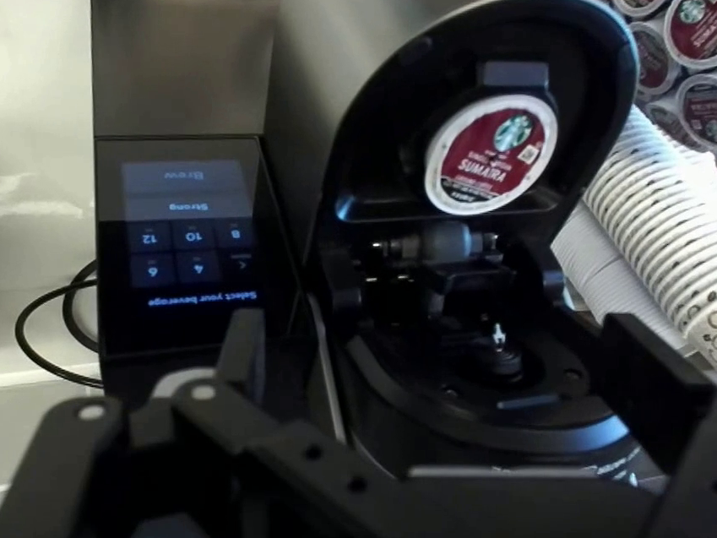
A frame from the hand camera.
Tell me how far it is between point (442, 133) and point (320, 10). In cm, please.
6.8 centimeters

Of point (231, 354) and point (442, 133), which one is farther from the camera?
Point (442, 133)

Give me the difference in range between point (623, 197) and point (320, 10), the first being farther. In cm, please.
35.3 centimeters

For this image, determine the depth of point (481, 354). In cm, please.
23.0 centimeters

